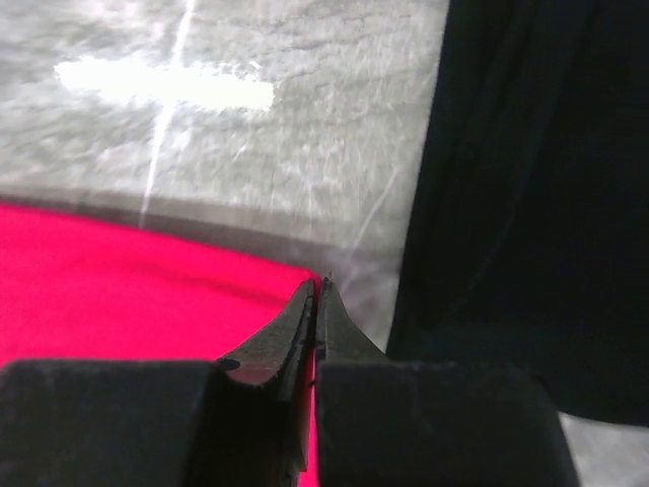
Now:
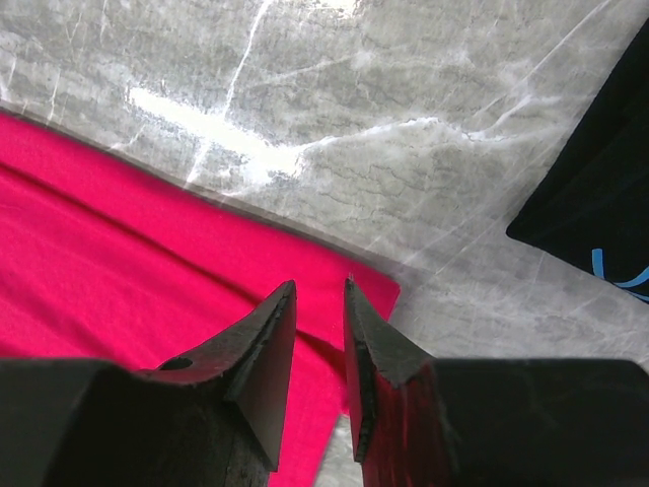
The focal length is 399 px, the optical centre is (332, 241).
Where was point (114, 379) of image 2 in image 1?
on the gripper
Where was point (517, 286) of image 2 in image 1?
hidden
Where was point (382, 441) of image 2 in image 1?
on the gripper
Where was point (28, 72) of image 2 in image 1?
out of view
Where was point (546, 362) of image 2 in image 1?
on the gripper
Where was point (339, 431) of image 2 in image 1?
out of view
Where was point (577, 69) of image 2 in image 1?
[382, 244]
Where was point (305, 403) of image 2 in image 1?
out of view
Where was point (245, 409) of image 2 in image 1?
on the gripper
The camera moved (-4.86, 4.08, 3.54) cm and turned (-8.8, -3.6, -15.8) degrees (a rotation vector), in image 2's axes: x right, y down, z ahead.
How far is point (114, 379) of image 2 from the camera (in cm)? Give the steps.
Match in image 1: it moves with the camera, so can't triangulate
Estimated depth: about 3.7 cm
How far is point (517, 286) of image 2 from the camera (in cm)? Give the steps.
Match in image 1: hidden, so can't triangulate
Estimated depth: about 17.3 cm
